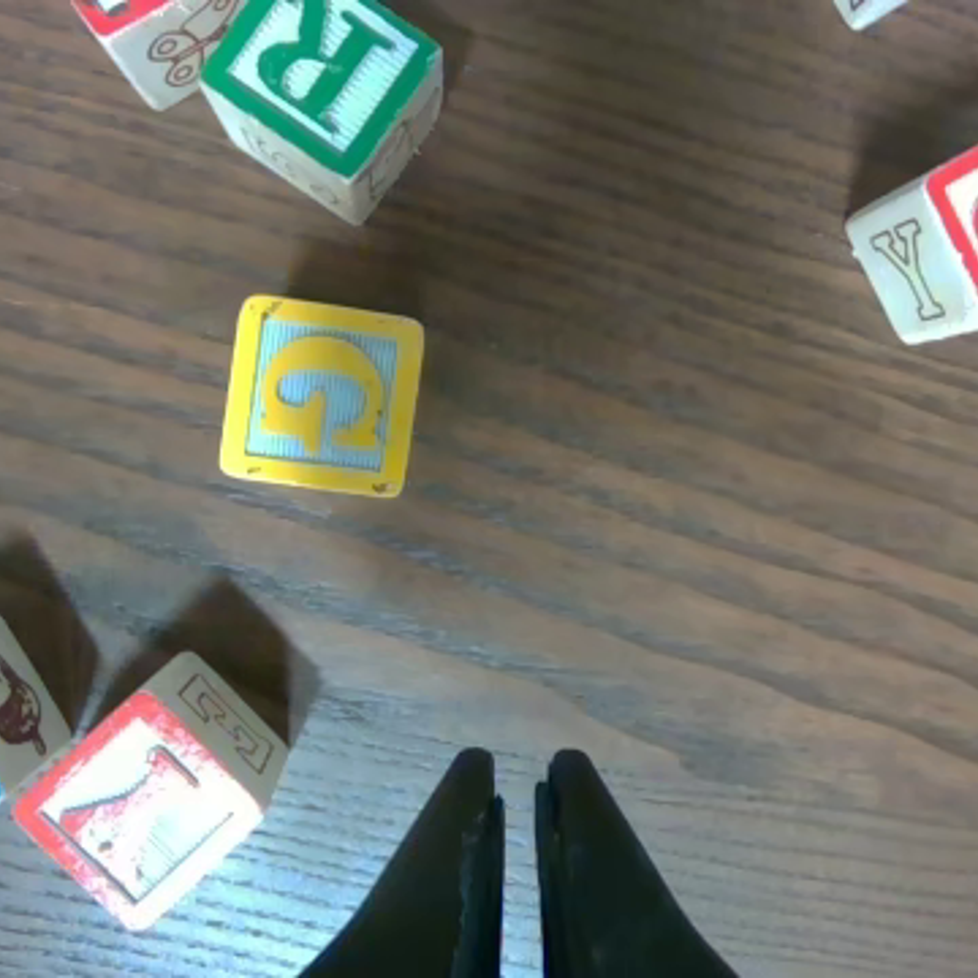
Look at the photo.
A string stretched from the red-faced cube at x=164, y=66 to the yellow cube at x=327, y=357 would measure 6.2 cm.
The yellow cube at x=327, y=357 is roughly 3.0 cm across.
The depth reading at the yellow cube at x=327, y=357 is 14.4 cm.
